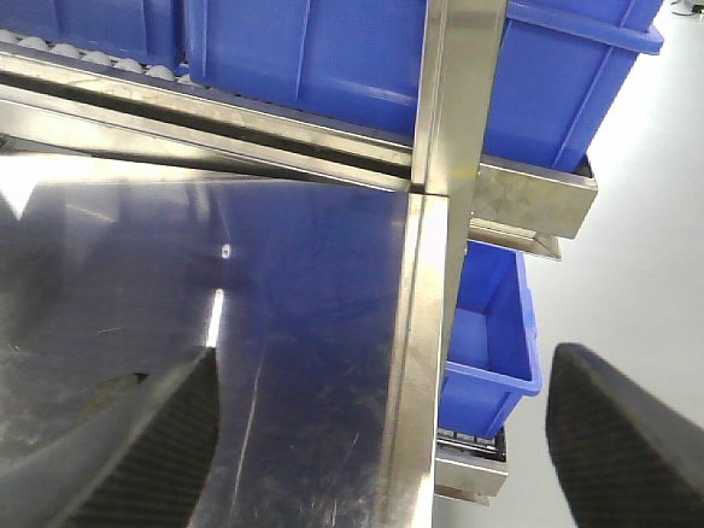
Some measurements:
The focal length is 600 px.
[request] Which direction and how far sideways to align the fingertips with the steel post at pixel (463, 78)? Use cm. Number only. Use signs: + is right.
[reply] 7.3
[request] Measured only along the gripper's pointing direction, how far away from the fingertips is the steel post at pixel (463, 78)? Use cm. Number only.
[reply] 43.2
